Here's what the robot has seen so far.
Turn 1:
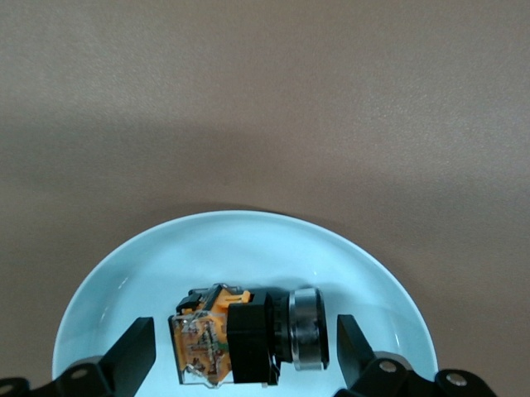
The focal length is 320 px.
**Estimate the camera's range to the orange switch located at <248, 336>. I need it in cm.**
about 13.6 centimeters

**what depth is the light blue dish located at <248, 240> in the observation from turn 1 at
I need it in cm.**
about 15.9 centimeters

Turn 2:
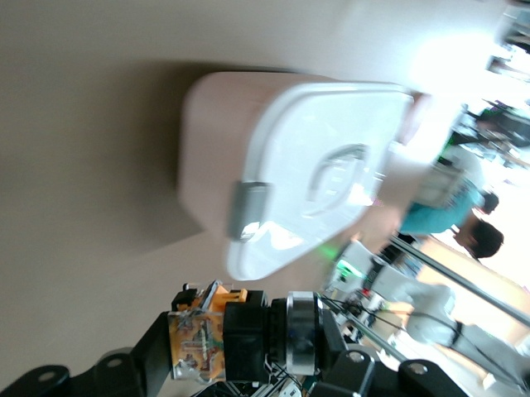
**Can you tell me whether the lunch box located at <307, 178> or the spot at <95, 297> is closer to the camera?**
the lunch box located at <307, 178>

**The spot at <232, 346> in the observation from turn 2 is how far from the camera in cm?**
about 13.6 centimeters

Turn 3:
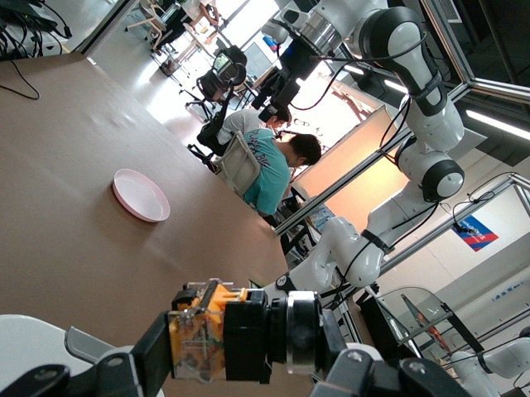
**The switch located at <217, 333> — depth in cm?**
about 14.0 centimeters

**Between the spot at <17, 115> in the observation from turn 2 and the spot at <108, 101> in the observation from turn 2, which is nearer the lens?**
the spot at <17, 115> in the observation from turn 2

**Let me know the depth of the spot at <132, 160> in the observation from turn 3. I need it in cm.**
about 102.0 centimeters

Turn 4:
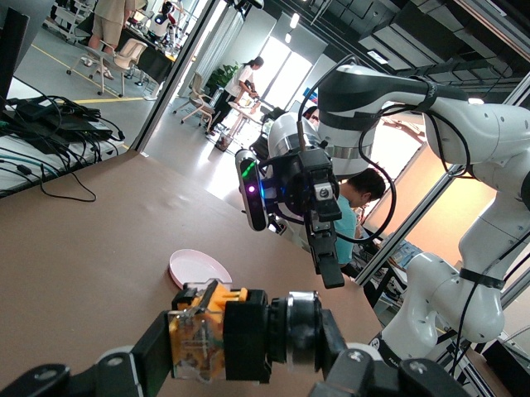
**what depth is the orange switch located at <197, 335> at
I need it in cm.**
about 13.9 centimeters

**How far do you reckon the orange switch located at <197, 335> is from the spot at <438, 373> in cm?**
about 9.3 centimeters

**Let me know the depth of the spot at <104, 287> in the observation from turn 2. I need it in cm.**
about 42.6 centimeters

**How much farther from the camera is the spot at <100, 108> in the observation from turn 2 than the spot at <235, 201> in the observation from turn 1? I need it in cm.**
15.3 centimeters

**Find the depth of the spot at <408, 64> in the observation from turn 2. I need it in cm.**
about 78.1 centimeters

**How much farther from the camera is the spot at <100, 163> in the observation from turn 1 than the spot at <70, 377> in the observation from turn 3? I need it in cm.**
5.0 centimeters

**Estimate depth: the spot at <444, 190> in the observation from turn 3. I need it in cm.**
about 79.9 centimeters

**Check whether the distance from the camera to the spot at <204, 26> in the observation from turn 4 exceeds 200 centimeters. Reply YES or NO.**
NO

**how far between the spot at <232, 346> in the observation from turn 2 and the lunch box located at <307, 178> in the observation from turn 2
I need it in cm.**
about 24.3 centimeters

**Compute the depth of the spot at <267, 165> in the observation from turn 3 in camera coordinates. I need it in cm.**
about 199.7 centimeters

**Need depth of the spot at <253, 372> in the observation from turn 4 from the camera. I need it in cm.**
about 13.8 centimeters

